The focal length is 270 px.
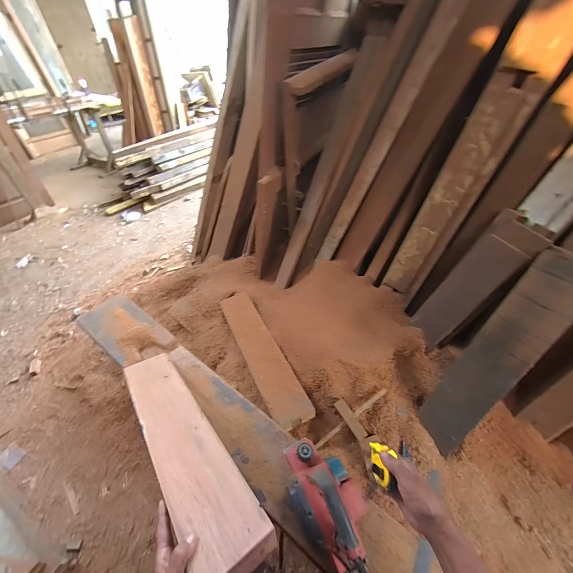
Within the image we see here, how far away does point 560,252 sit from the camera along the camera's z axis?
73.5 cm

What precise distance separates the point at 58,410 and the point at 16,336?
0.85m

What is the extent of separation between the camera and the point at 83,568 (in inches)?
41.55

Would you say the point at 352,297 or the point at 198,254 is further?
the point at 198,254

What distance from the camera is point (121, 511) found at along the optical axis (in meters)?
1.19

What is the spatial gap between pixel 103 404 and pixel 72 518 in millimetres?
454

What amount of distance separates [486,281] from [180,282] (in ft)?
5.11

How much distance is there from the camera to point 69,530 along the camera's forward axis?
3.729 ft

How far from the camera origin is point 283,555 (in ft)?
3.44

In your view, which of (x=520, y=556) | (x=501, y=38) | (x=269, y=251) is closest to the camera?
(x=501, y=38)

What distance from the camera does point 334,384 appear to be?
3.206ft

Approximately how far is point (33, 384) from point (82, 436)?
561 millimetres

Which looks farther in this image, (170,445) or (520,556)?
(520,556)

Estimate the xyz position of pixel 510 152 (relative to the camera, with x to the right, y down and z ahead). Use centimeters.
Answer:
(64.0, -38.4, 78.3)

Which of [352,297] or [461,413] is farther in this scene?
[352,297]

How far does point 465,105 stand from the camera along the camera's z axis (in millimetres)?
819

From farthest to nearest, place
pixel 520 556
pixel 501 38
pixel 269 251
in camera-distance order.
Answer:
1. pixel 269 251
2. pixel 520 556
3. pixel 501 38

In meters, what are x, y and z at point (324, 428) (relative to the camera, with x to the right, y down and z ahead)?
(0.127, 0.475, 0.919)

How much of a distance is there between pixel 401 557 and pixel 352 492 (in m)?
0.17

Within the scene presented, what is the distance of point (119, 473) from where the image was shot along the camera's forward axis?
4.156 feet

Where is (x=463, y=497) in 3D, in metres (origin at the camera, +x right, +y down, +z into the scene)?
(0.548, 0.653, 0.850)

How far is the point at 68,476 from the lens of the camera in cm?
127.1

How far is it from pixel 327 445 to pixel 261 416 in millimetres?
254
